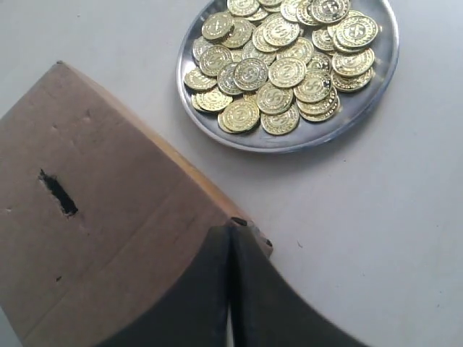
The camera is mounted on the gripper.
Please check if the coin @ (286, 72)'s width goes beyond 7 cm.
no
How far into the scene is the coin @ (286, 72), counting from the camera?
Close to 33.3 cm.
